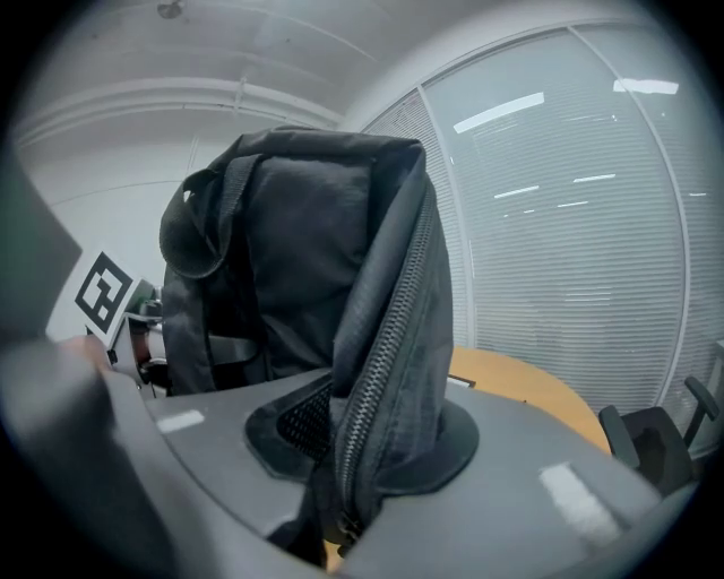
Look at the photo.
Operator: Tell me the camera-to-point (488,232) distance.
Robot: 0.658 metres
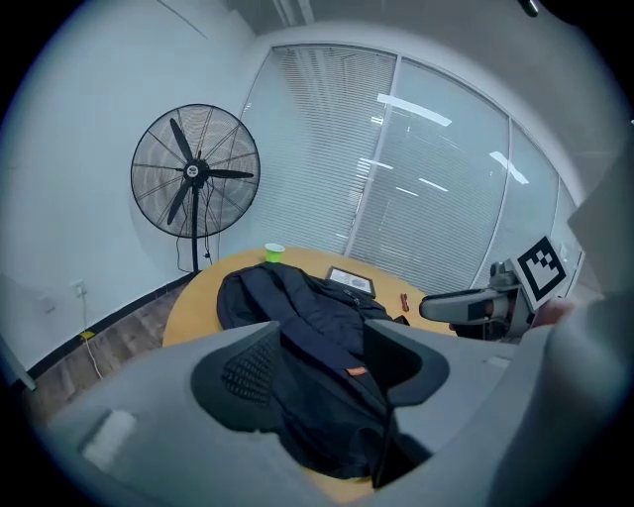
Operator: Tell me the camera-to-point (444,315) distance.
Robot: 0.142 metres
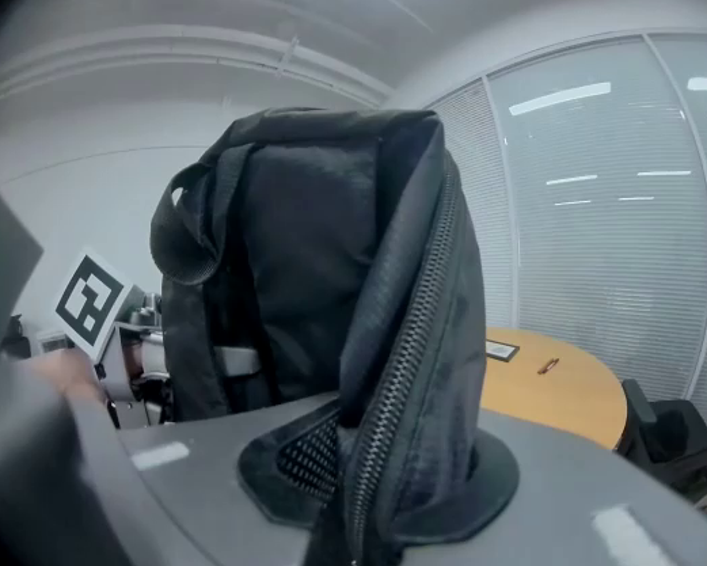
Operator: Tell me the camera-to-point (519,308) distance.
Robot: 0.923 metres
